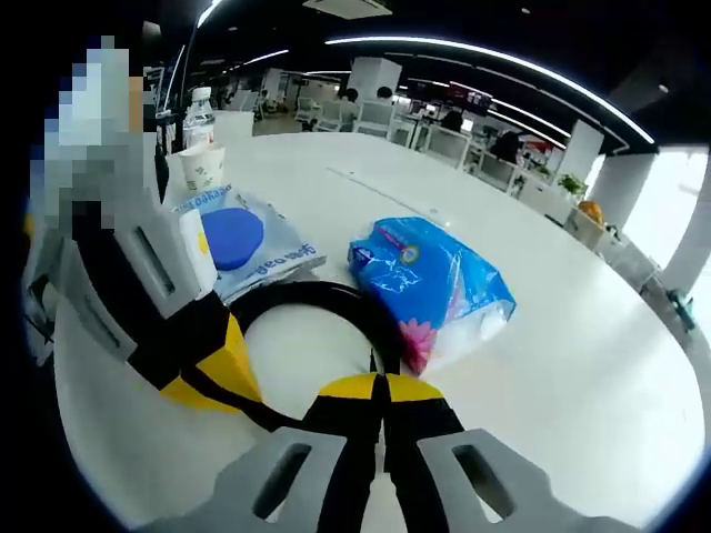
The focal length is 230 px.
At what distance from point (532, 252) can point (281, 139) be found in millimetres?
831

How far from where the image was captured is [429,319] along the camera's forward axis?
6.19 inches

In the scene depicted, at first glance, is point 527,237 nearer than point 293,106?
Yes

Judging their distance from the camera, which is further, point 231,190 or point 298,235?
point 231,190

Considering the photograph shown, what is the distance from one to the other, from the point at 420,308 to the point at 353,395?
0.089m

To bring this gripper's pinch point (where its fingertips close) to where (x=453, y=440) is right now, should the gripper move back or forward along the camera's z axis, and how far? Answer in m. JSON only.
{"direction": "back", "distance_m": 0.070}

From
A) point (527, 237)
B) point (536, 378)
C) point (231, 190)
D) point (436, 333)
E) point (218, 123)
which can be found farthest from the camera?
point (218, 123)

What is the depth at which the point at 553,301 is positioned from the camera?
0.955 feet

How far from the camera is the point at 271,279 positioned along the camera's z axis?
7.01 inches

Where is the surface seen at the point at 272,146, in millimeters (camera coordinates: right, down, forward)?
(-316, -373, 586)

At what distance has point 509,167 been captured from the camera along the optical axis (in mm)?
2164

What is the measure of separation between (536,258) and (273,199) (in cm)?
48.6

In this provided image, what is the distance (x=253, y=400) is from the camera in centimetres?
10.5

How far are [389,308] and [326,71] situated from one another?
18.874 ft

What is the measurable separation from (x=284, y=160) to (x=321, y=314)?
1.489 feet

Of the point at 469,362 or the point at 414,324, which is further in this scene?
the point at 469,362

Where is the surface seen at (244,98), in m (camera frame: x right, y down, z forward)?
(-1.467, -1.897, 1.765)

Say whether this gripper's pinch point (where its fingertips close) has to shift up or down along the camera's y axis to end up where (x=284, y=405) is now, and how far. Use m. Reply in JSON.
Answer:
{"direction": "down", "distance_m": 0.031}

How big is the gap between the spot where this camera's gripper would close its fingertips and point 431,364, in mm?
52

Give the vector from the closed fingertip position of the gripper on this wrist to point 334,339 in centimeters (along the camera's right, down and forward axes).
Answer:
(-4.4, -0.3, 4.6)

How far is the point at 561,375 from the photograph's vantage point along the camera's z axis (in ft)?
0.598

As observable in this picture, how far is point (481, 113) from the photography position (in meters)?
2.438

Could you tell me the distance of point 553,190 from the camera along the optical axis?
2202 millimetres

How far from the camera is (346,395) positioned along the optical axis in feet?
0.286

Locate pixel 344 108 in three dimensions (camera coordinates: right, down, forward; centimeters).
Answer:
(-47.4, -231.8, 277.6)

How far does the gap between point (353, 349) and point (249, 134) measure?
2241 millimetres

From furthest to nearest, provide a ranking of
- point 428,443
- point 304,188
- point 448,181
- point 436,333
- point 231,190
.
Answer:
1. point 448,181
2. point 304,188
3. point 231,190
4. point 436,333
5. point 428,443
